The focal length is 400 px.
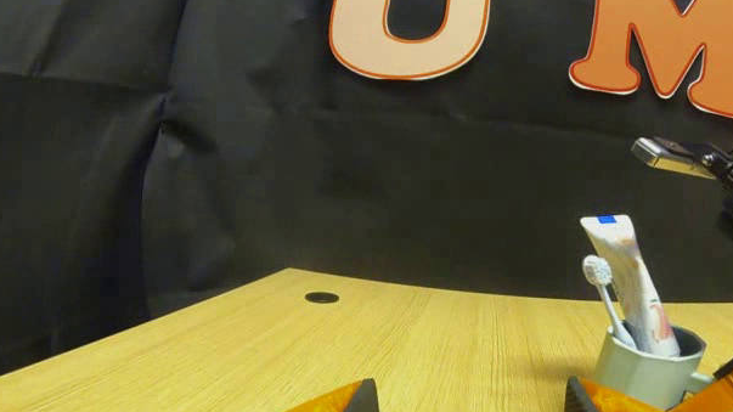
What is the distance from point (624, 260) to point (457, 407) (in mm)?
230

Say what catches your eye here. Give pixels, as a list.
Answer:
- cup [644, 367]

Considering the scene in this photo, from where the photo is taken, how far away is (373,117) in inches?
25.09

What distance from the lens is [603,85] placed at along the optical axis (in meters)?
0.500

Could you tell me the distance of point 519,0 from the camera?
510 mm

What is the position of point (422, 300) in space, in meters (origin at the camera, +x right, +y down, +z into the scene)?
(0.090, 0.182, 0.636)

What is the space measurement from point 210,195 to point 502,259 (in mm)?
537

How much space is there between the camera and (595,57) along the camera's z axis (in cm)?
49.3

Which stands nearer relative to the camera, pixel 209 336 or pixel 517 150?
pixel 209 336

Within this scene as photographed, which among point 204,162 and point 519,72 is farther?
point 204,162

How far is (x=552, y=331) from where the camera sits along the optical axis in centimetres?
51.1

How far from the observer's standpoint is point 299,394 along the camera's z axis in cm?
34.8

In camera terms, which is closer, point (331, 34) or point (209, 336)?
point (209, 336)

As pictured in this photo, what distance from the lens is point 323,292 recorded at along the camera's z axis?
65.9 cm

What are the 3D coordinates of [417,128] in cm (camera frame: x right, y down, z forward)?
(7.9, -14.4, 61.9)

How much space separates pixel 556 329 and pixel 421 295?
0.789 feet

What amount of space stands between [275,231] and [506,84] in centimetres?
50.2

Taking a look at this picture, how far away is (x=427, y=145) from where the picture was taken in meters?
0.622
